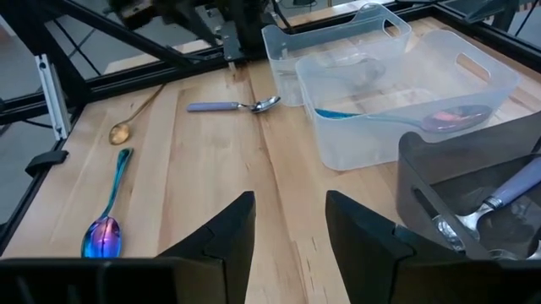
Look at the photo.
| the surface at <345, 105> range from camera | 39.7 cm |
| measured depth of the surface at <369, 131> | 28.7 cm |
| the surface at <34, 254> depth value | 30.9 cm |
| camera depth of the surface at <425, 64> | 38.6 cm |
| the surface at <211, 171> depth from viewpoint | 35.2 cm |
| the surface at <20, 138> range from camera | 51.9 cm |
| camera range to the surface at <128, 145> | 42.2 cm |
